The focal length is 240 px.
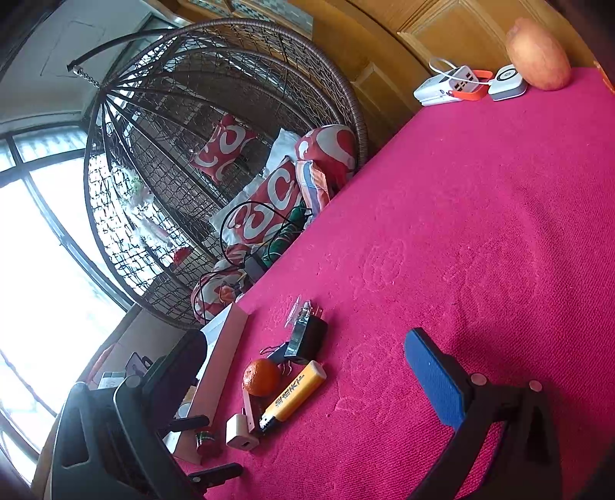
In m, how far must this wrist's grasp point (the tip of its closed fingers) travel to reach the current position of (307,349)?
0.081

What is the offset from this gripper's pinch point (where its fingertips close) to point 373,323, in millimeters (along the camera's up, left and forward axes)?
(-13, -52, 44)

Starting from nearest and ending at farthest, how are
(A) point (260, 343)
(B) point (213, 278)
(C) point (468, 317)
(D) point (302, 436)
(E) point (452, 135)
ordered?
1. (C) point (468, 317)
2. (D) point (302, 436)
3. (E) point (452, 135)
4. (A) point (260, 343)
5. (B) point (213, 278)

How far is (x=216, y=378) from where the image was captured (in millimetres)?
311

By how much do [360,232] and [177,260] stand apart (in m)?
0.764

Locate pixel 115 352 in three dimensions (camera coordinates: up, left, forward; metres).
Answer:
(-0.329, 0.671, 0.590)

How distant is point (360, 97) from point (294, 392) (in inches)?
31.16

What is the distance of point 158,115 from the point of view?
0.746m

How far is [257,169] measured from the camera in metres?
1.089

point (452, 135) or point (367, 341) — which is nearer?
point (367, 341)

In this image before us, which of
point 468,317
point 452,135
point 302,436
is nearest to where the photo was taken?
point 468,317

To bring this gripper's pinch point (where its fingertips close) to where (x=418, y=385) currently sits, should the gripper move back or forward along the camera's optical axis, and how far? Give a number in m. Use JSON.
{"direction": "back", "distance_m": 0.021}

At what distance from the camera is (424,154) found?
0.873ft

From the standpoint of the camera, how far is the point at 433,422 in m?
0.084

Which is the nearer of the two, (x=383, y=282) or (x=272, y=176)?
(x=383, y=282)

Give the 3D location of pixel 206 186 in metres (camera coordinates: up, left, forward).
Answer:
(0.363, 0.492, 1.070)

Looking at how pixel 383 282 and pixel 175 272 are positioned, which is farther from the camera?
pixel 175 272

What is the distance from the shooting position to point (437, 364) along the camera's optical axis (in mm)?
75

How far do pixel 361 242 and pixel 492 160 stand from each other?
6.86 inches

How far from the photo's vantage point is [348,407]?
0.444 ft

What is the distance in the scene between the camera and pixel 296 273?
38.1 cm

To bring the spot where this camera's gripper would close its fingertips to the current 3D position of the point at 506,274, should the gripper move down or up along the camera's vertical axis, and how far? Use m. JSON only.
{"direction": "up", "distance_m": 0.028}

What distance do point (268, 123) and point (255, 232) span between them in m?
0.499

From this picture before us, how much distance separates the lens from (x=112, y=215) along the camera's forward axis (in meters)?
0.714

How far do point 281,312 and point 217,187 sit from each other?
3.168ft

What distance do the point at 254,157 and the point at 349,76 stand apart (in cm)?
62.8

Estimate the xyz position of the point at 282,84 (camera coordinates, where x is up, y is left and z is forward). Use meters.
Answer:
(0.686, 0.089, 0.742)
